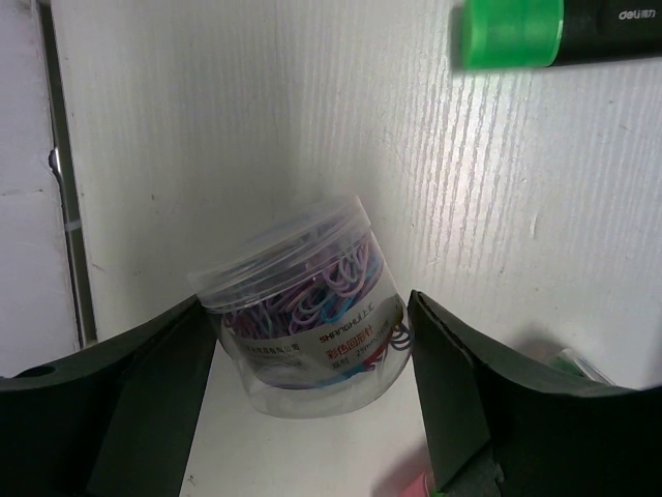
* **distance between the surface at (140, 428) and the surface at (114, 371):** 2 centimetres.
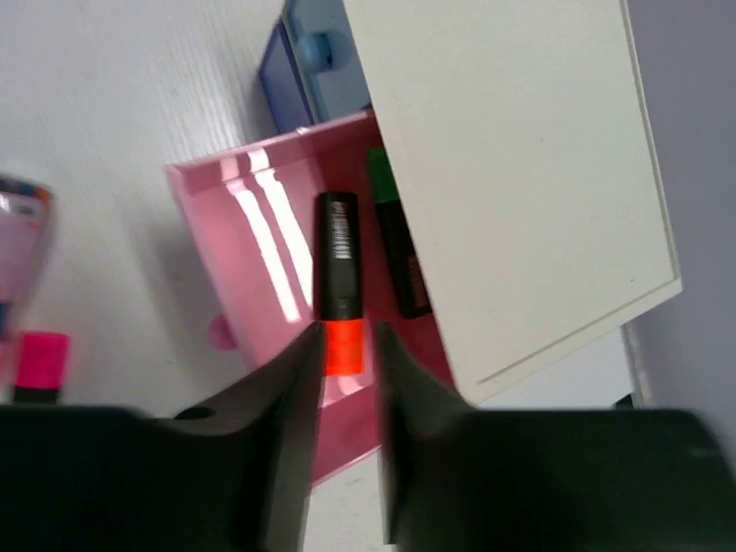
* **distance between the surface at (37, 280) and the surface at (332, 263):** 19 centimetres.
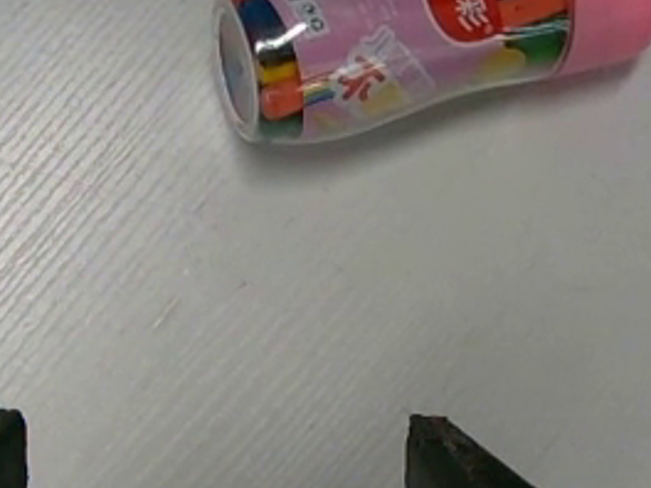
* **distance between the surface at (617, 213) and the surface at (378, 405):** 10 centimetres.
